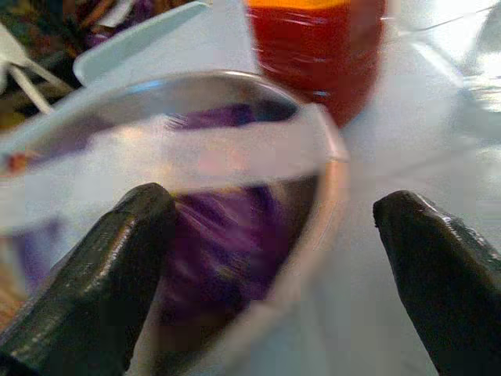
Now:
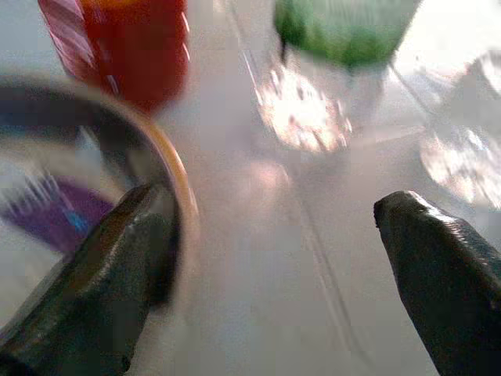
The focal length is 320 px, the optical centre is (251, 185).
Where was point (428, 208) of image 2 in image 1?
on the gripper
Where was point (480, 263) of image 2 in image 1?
on the gripper
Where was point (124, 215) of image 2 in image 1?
on the gripper
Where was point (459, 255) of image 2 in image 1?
on the gripper
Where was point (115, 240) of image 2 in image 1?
on the gripper
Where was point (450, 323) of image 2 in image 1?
on the gripper
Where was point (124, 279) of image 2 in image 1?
on the gripper
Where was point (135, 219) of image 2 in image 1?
on the gripper
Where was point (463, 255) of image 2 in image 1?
on the gripper
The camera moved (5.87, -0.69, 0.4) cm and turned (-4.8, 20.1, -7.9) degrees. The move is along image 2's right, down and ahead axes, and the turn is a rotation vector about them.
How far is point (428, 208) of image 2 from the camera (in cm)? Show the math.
Same point in image 1: it moves with the camera, so can't triangulate
Estimated depth ~ 8.2 cm
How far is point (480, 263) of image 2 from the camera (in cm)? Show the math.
Same point in image 1: it moves with the camera, so can't triangulate
Estimated depth ~ 6.2 cm
